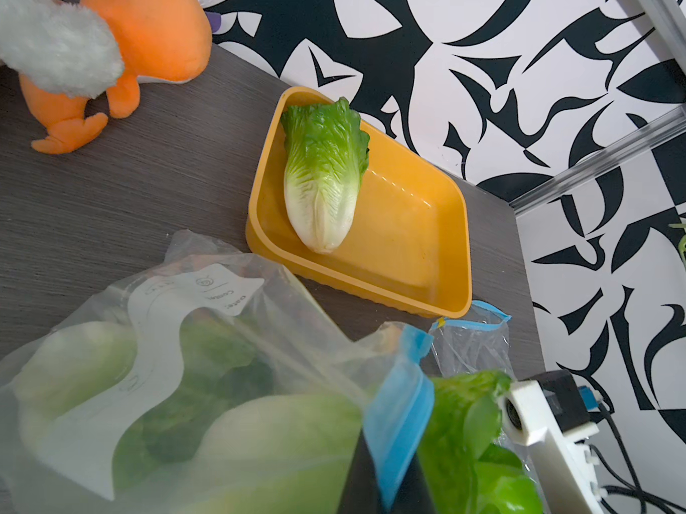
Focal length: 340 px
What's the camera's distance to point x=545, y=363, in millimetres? 723
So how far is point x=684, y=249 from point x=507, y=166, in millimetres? 356
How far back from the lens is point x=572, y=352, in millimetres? 677
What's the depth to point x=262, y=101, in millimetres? 510
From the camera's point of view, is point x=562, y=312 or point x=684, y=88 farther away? point x=562, y=312
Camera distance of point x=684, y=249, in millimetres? 539
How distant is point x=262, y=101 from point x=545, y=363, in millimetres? 759
